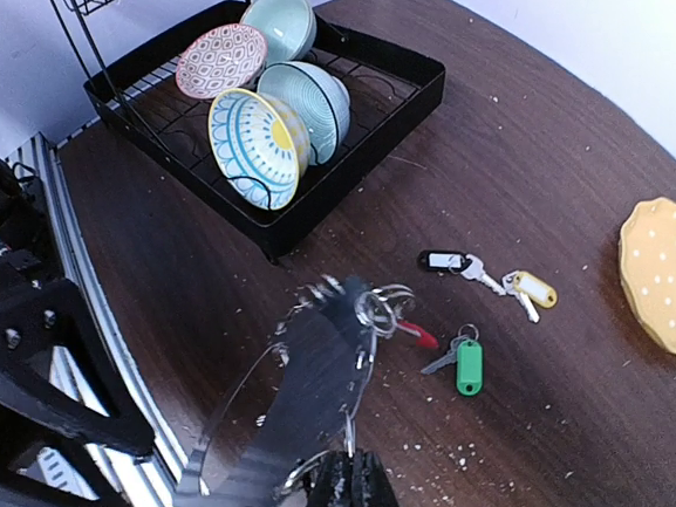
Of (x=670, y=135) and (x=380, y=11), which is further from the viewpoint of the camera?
(x=380, y=11)

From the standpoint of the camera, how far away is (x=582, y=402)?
0.297 m

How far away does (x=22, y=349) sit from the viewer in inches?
4.38

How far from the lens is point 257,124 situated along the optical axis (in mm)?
387

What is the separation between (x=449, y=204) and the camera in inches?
15.70

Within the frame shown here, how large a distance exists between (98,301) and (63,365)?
0.080m

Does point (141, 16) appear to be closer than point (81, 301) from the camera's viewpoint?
No

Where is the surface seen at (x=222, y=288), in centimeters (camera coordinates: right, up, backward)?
(-11.1, -3.3, -36.9)

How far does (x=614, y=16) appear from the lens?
388 millimetres

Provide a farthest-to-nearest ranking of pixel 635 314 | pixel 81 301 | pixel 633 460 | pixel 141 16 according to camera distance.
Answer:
pixel 141 16
pixel 635 314
pixel 633 460
pixel 81 301

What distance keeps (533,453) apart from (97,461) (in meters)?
0.393

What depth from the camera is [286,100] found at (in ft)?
1.215

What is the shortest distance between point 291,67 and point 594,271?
364 millimetres

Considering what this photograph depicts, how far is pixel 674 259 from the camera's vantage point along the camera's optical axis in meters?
0.342

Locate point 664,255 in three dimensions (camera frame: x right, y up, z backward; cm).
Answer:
(36.9, -0.2, -34.5)

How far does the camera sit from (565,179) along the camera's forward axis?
408mm

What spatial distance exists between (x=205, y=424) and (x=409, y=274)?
0.229 meters

